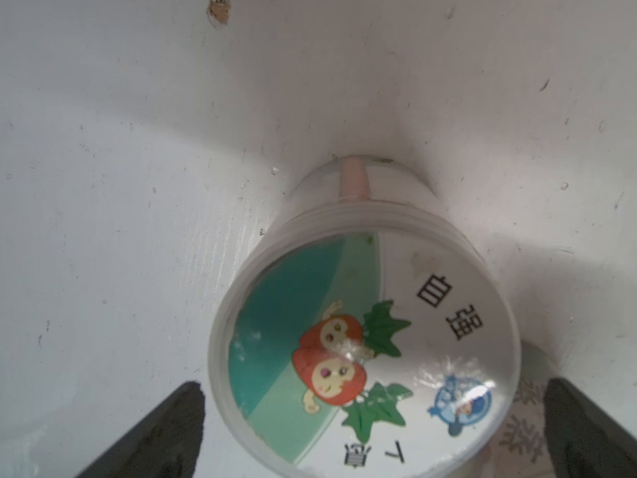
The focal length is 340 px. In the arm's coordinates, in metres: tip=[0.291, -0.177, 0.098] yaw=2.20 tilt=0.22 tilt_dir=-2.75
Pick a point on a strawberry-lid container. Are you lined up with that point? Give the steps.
Strawberry-lid container: pixel (362, 340)
Where the gripper would land: (359, 388)
Error right in the picture ≈ 0.001 m
Error up in the picture ≈ 0.017 m
Picture right, in the arm's axes = (cos(yaw), sin(yaw)) = (cos(2.20), sin(2.20)) = (-0.589, 0.808)
Picture up, in the arm's axes = (-sin(yaw), cos(yaw)) = (-0.808, -0.589)
Move = error right * picture right + error up * picture up = 0.001 * (-0.589, 0.808) + 0.017 * (-0.808, -0.589) = (-0.014, -0.009) m
Target = tip + move = (0.291, -0.177) + (-0.014, -0.009) = (0.277, -0.186) m
Distance to move = sqrt((-0.014)^2 + (-0.009)^2) = 0.017 m
Lined up (within 0.02 m)? 0.017 < 0.02, so yes
